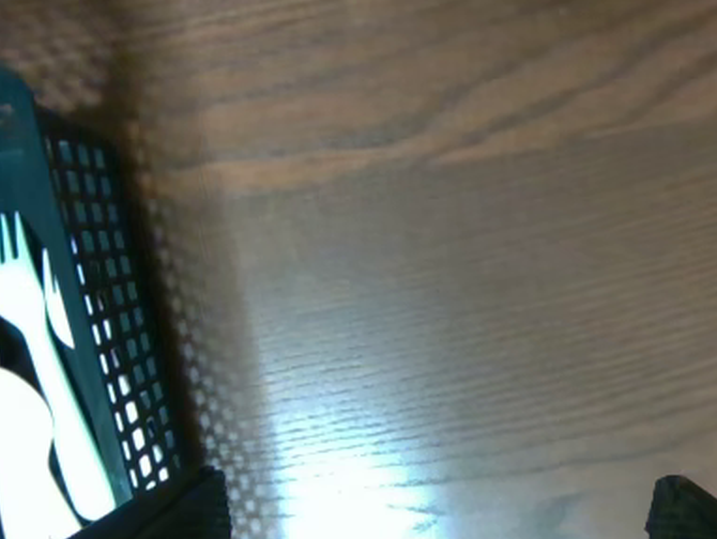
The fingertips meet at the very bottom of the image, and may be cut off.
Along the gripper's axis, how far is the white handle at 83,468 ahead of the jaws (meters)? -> 0.166
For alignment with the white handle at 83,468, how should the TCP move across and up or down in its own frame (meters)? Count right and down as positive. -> -0.177, 0.134
